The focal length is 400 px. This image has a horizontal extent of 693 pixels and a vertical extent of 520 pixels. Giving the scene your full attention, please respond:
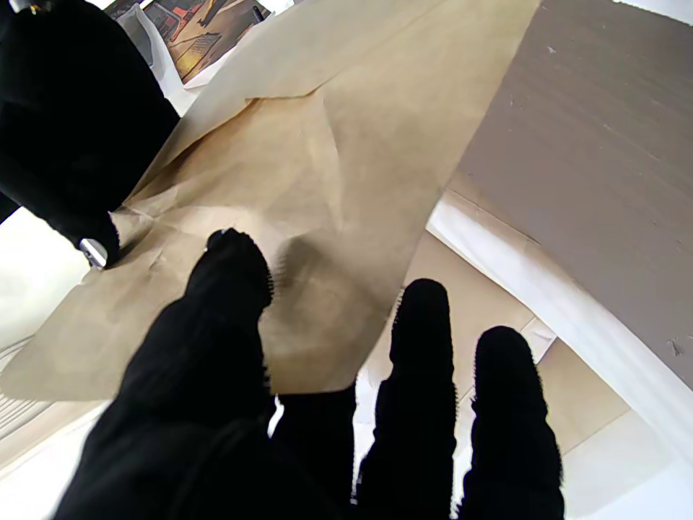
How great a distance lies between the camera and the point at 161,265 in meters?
0.157

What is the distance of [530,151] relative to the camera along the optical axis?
1.425 ft

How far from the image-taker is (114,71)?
0.186 meters

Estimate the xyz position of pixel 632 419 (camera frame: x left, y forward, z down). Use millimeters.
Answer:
(-279, 412, 157)

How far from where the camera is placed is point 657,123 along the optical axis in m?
0.283

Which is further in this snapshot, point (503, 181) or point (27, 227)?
point (27, 227)

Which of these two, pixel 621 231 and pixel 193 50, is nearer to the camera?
pixel 621 231

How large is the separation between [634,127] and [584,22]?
8.2 centimetres

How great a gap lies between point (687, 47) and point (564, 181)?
0.592 ft

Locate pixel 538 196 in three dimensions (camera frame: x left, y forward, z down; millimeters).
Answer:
(-214, 469, -71)

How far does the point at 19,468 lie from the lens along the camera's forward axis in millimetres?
573

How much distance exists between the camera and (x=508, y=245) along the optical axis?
1.836 ft

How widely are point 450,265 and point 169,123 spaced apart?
17.24 inches

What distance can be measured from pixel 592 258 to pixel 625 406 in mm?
151

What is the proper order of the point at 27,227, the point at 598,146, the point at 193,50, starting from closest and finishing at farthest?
the point at 598,146
the point at 27,227
the point at 193,50

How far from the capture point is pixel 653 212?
331 millimetres

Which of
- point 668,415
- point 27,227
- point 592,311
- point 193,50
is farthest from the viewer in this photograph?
point 193,50

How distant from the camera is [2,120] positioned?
152 mm

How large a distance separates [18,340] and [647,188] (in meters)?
1.051

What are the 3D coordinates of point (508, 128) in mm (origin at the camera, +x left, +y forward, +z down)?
(-172, 446, -141)

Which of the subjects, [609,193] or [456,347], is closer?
[609,193]

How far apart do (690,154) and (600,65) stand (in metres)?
0.085

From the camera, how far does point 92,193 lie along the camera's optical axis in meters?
0.177
